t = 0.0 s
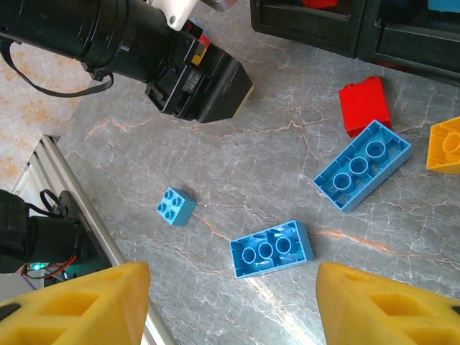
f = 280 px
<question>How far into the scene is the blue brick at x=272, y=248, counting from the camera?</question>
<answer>~22.3 centimetres</answer>
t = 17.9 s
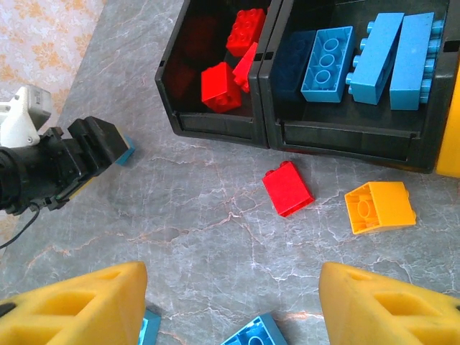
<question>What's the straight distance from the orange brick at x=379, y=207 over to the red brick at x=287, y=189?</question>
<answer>~7.5 centimetres</answer>
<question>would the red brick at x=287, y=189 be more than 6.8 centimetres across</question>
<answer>no</answer>
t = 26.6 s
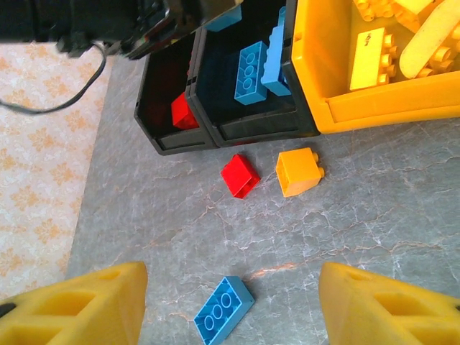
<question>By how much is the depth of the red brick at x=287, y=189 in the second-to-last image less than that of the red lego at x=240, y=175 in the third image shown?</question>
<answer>5.9 centimetres</answer>
